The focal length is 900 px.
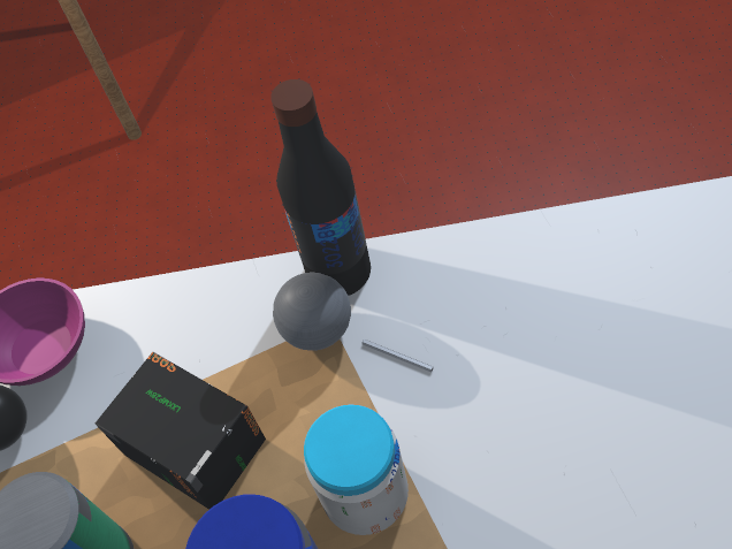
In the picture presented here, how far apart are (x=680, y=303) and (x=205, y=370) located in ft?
1.36

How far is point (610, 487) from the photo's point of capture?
2.280ft

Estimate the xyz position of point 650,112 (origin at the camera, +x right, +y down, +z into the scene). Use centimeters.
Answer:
(53.8, -30.6, 169.5)

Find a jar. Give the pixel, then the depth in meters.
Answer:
(356,469), 0.620 meters

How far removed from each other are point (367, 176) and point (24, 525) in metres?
1.17

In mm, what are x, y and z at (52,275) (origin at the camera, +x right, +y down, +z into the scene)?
(-572, 2, 1656)

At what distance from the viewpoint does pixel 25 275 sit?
166.3cm

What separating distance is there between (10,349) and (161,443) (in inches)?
8.86

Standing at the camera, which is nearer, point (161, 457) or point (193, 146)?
point (161, 457)

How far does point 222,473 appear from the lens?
2.313 feet

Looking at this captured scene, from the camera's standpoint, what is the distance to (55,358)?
2.665ft

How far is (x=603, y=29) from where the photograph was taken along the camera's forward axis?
5.986 feet

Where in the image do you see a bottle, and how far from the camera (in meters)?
[318,191], 0.692 meters

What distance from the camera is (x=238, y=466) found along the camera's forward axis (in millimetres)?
725

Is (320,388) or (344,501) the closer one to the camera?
(344,501)

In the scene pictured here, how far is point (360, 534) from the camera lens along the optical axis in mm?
691

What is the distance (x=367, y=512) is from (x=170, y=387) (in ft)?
0.61

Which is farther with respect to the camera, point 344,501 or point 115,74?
point 115,74

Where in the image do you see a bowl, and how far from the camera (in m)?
(27,332), 0.831 m

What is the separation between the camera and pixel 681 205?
0.82m
